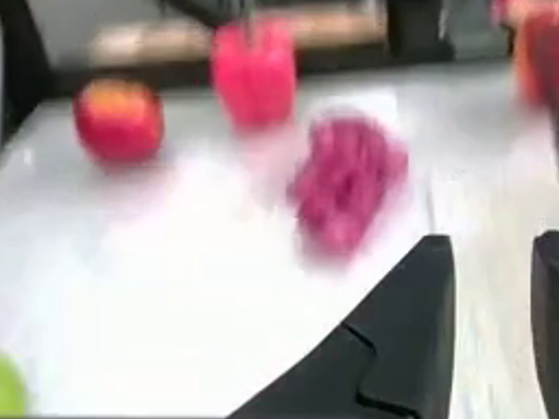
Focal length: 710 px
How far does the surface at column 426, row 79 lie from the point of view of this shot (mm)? Close to 640 mm.
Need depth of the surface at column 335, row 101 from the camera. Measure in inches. Depth: 25.1 in.
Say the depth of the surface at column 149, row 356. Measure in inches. It's 16.7 in away.
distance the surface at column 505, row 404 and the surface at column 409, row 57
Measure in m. 0.396 m or so.
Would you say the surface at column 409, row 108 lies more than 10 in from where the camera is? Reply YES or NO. YES
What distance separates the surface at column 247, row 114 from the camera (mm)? Estimated at 598 mm.
